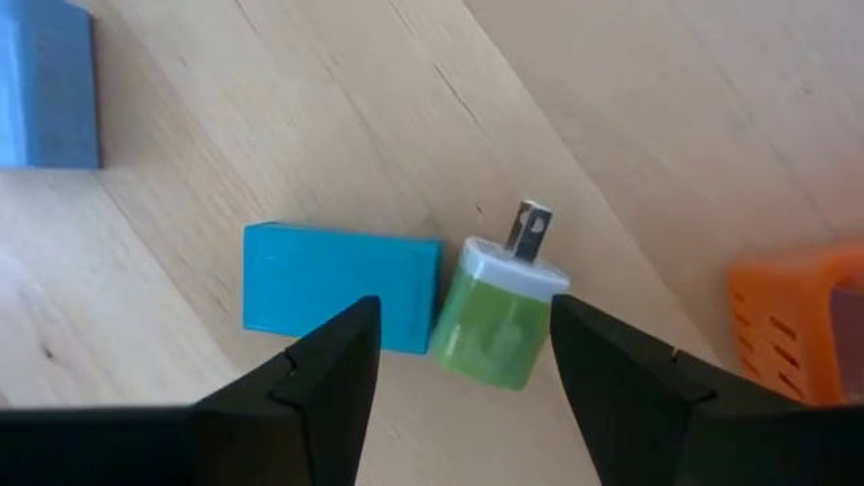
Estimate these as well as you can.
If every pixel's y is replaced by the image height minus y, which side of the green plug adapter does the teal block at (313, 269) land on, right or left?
Left
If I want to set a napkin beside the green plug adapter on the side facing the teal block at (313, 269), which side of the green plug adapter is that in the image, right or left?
Left
